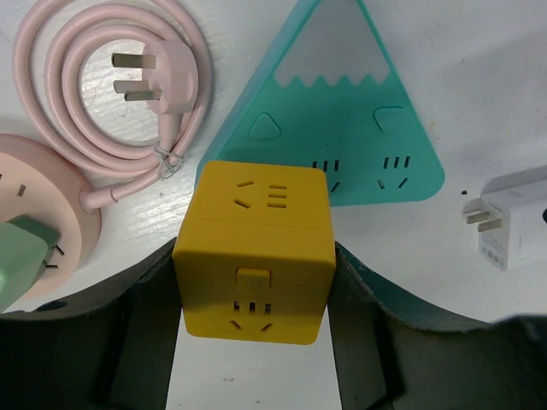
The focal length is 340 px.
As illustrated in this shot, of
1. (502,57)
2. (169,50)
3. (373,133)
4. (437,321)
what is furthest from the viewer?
(502,57)

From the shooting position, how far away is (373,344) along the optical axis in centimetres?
7.8

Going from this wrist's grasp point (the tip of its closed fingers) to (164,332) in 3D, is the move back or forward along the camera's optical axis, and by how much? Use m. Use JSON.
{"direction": "back", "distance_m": 0.038}

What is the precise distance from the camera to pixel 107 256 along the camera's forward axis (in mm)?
238

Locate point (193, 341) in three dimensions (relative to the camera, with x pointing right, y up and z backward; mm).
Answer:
(-65, -111, -275)

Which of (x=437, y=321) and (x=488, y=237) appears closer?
(x=437, y=321)

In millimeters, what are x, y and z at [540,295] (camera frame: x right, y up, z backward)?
(232, -76, -287)

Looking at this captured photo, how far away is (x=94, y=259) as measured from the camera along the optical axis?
23.8cm

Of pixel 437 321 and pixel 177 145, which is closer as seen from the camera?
pixel 437 321

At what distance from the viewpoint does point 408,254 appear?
25.9 centimetres

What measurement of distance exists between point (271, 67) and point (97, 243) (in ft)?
0.56

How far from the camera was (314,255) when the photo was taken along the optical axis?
0.385ft

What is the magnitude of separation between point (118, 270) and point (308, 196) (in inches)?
6.75

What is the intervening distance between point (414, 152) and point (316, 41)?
0.08 metres

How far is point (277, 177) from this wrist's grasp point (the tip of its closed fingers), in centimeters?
3.2

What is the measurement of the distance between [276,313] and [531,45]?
22.5 centimetres

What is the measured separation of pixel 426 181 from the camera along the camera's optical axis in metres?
0.20

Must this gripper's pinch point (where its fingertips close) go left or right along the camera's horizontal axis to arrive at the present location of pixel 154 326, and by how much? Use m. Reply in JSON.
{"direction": "left", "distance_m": 0.030}

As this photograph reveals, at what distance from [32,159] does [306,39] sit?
6.35 inches

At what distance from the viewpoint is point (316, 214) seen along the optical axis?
13.3cm

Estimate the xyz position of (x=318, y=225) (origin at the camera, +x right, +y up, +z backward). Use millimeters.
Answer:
(18, -7, -128)

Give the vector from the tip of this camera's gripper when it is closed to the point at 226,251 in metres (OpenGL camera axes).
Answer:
(-0.010, 0.002, 0.033)

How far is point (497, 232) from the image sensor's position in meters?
0.23

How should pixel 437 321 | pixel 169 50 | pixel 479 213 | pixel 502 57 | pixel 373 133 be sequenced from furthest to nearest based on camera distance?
pixel 479 213 > pixel 502 57 > pixel 373 133 > pixel 169 50 > pixel 437 321

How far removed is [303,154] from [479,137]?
13.3 cm

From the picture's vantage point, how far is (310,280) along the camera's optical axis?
0.12 meters
